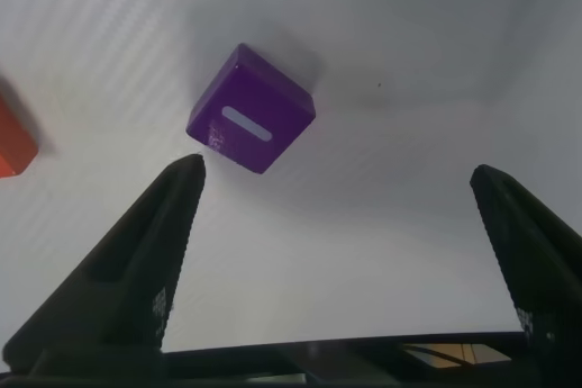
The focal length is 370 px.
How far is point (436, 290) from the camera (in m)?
0.213
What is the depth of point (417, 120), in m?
0.136
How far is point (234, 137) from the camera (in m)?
0.117
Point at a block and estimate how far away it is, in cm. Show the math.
Pixel: (253, 111)
Edge pixels: (222, 153), (282, 73)
Size in pixels = sqrt((282 - 222)^2 + (153 - 73)^2) = 100 px
True size: about 3.2 cm
Depth = focal length * true size / size in pixels = 370 * 3.2 / 100 = 11.8 cm
